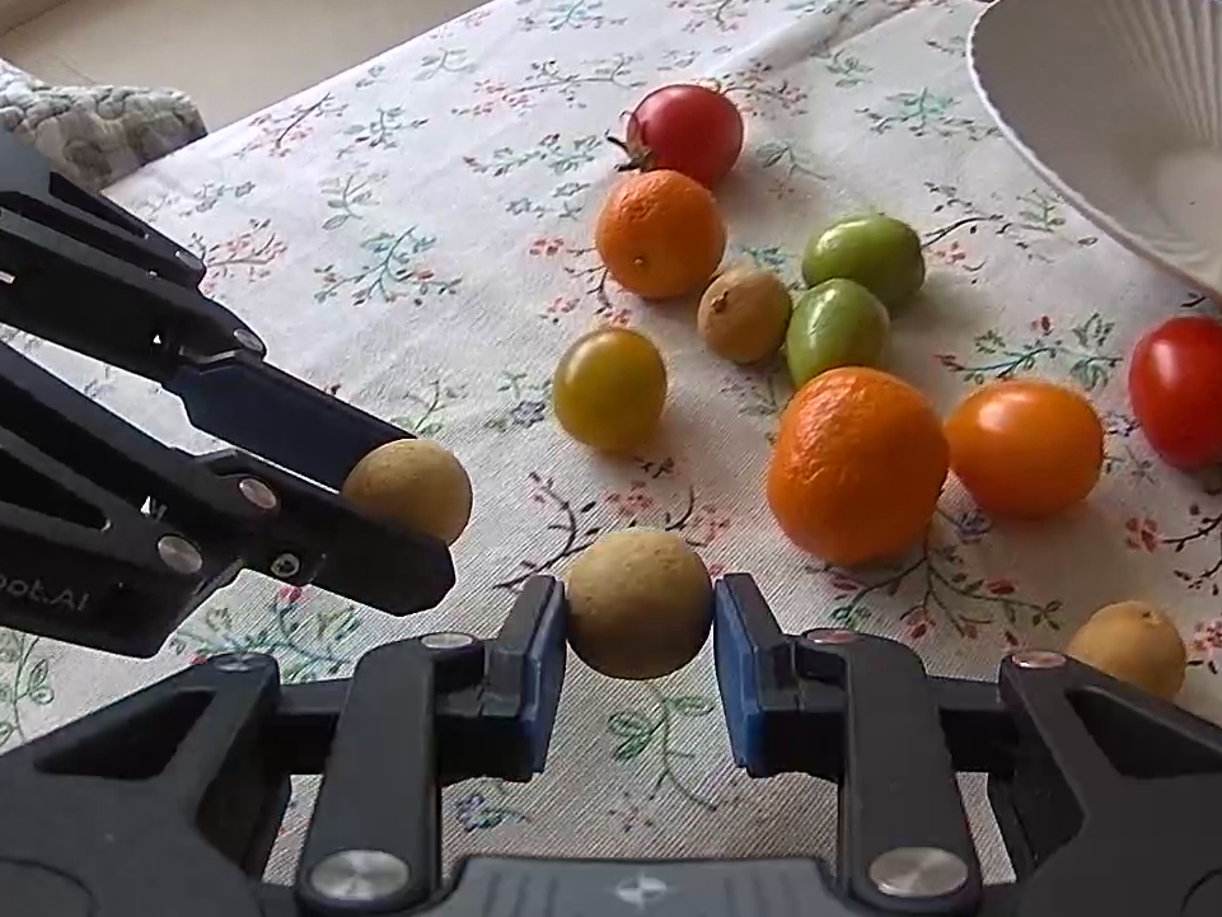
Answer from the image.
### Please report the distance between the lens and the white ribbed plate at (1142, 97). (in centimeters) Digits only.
29.9

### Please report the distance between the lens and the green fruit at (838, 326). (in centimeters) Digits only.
22.9

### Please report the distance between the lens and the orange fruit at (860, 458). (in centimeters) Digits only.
18.0

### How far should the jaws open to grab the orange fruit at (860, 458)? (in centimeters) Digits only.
3.5

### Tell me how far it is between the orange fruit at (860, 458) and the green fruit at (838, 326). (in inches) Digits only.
2.2

